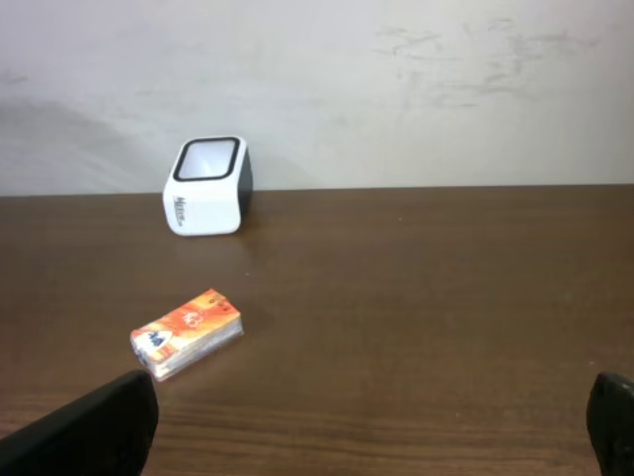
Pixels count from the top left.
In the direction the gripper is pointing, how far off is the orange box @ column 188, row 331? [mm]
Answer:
202 mm
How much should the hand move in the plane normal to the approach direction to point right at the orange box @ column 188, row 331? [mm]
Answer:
141 mm left, then 135 mm down
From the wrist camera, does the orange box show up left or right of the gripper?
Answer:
left
